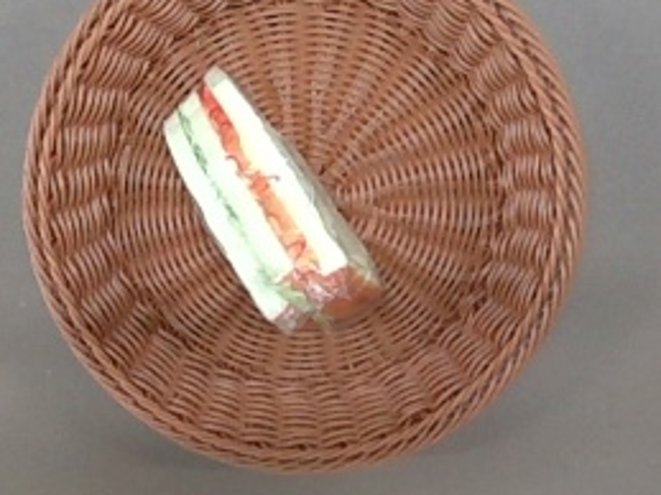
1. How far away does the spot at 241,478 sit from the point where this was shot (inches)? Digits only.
23.6
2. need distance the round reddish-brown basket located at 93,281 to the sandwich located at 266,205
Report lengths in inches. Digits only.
5.1
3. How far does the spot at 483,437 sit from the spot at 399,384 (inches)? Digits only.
2.8
